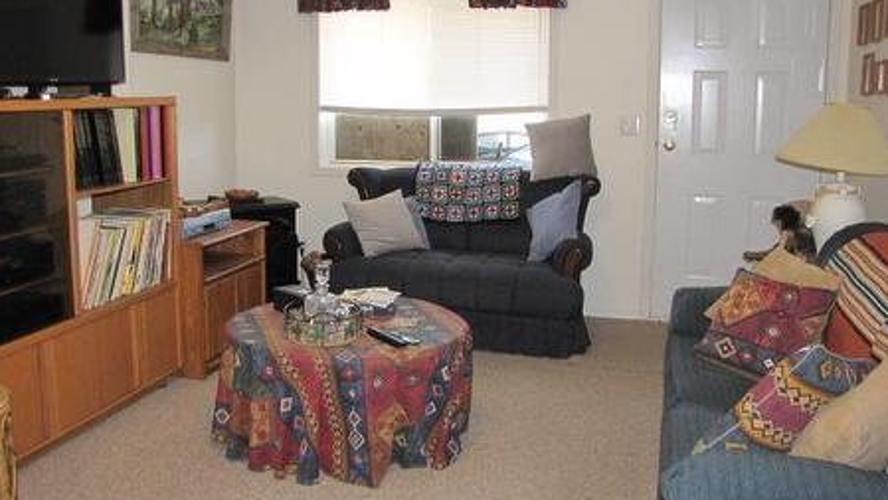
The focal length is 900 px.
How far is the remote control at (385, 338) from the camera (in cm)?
317.6
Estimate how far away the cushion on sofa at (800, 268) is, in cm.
297.1
